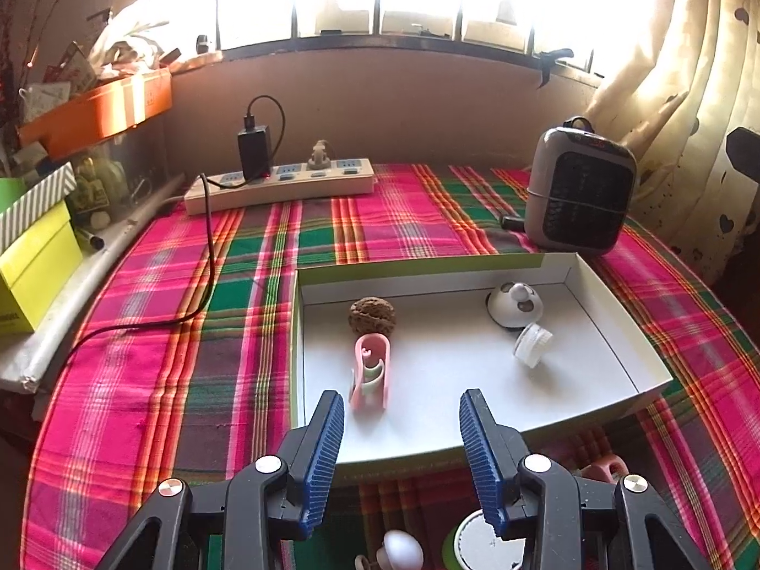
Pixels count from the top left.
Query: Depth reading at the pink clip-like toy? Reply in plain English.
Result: 201 millimetres, roughly.
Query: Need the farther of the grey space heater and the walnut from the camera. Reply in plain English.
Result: That would be the grey space heater.
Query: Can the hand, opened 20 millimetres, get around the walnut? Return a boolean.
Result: False
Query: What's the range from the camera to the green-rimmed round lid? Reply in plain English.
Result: Roughly 113 millimetres from the viewpoint.
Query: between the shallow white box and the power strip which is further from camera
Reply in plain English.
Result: The more distant is the power strip.
